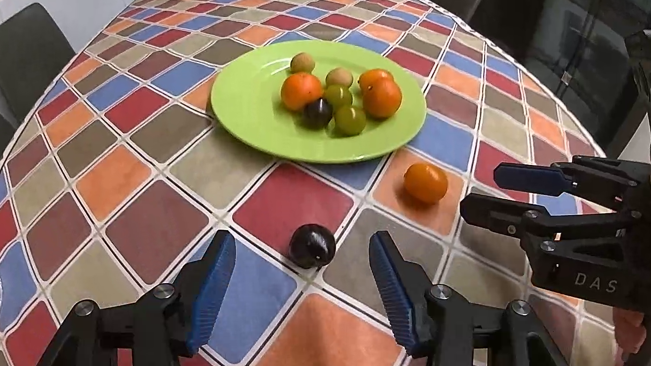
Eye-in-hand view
Q1. Reading the scene right to left like a line of text, which comes first, the loose orange @ (425, 182) or the loose dark plum?
A1. the loose orange

Q2. To pan the camera from the loose orange @ (425, 182) toward the loose dark plum, which way should it not turn, right or left?
A2. right

